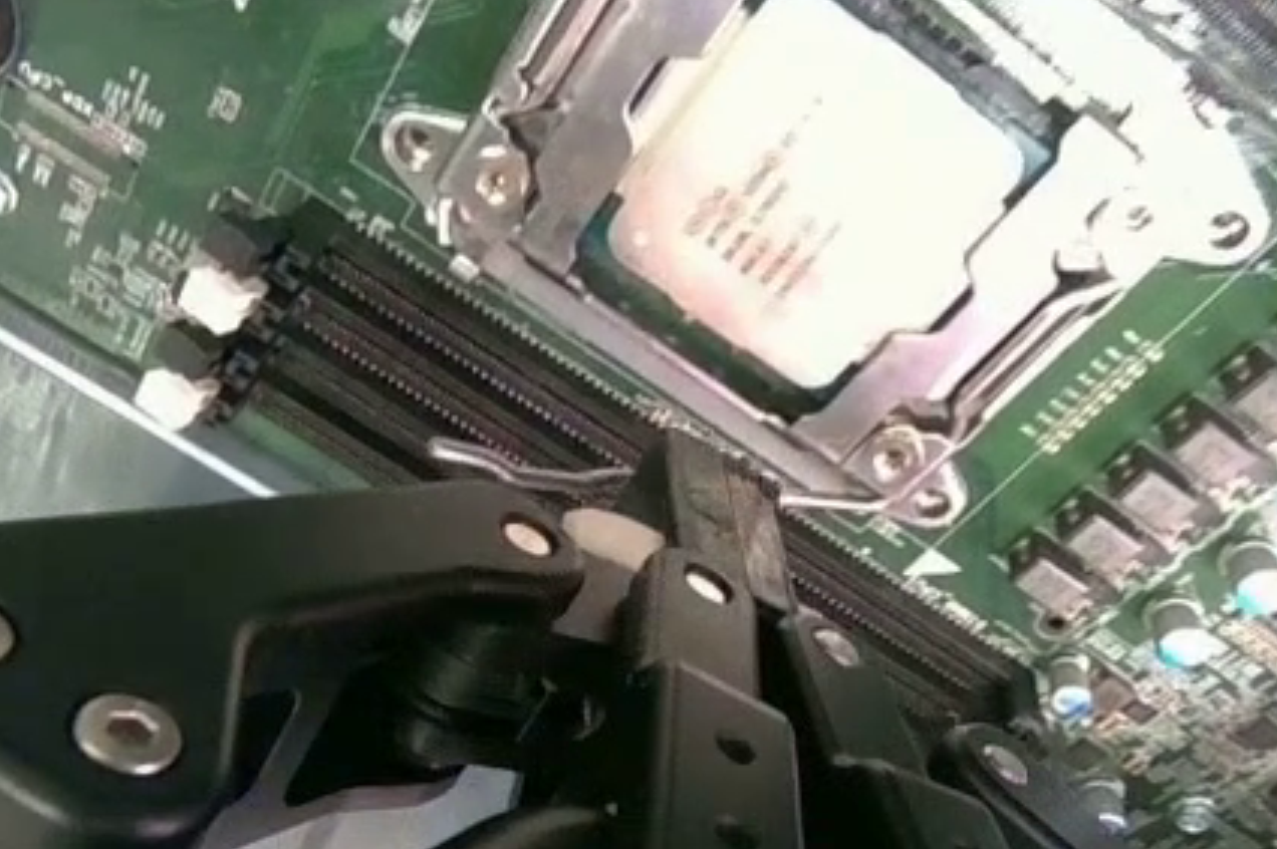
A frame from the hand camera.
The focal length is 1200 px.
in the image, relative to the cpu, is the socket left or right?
left
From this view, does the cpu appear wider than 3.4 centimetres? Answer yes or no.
yes
